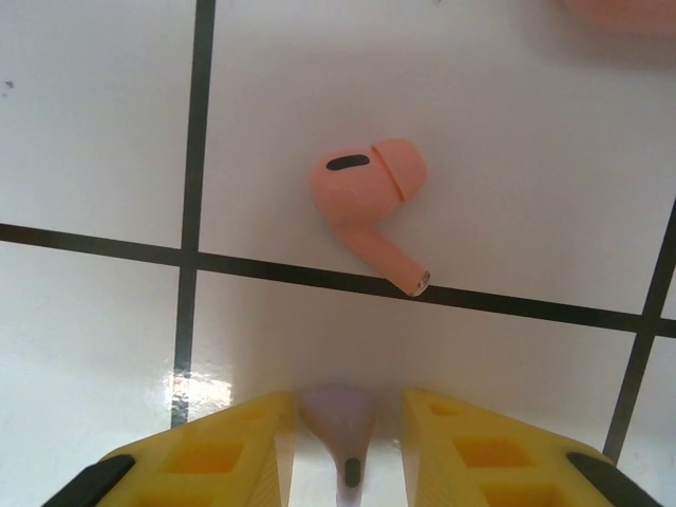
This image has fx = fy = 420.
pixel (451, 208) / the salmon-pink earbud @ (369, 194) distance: 2.1 cm
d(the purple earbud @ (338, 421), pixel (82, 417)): 6.2 cm
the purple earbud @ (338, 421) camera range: 9.2 cm
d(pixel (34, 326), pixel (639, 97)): 13.8 cm
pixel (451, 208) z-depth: 8.5 cm
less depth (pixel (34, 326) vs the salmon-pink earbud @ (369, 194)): the salmon-pink earbud @ (369, 194)
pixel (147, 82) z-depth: 8.4 cm
